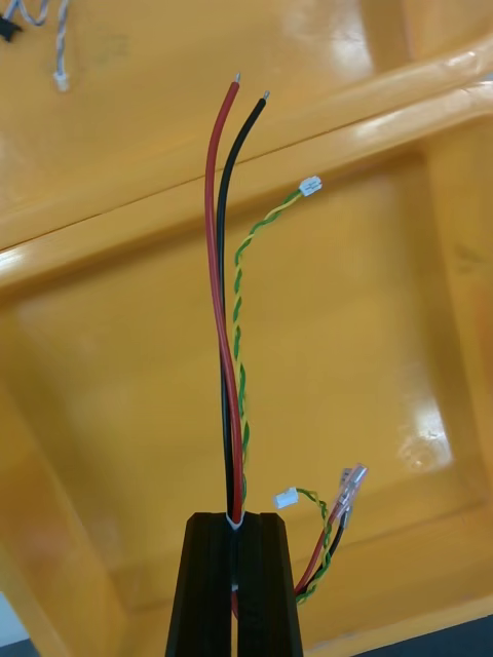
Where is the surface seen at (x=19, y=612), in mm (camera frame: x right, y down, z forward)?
(-131, 170, 239)

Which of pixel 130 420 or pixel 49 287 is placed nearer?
pixel 49 287

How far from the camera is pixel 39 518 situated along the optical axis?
263 mm

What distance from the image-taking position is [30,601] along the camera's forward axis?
0.779 feet

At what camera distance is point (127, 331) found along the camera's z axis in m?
0.264

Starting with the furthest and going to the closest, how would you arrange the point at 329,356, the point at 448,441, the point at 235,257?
1. the point at 448,441
2. the point at 329,356
3. the point at 235,257

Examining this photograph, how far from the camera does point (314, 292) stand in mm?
264

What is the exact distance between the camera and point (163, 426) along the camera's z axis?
0.929 feet

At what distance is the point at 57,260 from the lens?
0.614 ft

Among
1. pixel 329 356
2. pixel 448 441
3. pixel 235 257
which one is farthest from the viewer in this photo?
pixel 448 441

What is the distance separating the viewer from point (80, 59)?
8.69 inches

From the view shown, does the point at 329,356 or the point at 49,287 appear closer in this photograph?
the point at 49,287

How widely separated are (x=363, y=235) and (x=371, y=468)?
0.172 meters

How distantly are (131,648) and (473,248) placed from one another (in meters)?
0.363

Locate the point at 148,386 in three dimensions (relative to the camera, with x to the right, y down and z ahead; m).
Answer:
(-0.060, 0.040, 0.275)

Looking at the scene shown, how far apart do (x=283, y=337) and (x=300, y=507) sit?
0.137m

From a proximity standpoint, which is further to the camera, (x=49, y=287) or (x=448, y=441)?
(x=448, y=441)

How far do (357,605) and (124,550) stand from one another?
0.575 feet

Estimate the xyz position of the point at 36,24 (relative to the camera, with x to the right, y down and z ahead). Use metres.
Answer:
(-0.108, -0.163, 0.215)

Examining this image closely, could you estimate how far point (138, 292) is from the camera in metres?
0.257

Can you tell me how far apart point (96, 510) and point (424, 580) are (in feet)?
0.791

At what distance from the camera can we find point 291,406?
0.284m

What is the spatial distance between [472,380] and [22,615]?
326mm
